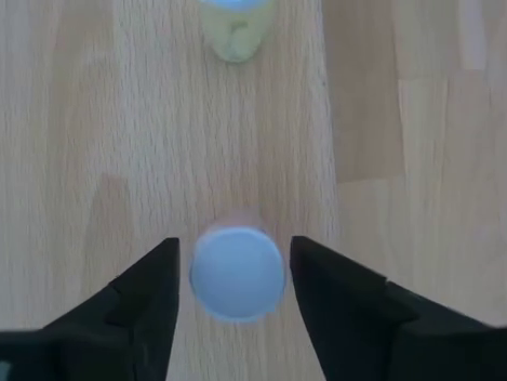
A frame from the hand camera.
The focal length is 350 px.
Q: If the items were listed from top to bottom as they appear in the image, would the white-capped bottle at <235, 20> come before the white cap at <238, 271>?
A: yes
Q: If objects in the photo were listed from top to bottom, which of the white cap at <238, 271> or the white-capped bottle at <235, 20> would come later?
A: the white cap
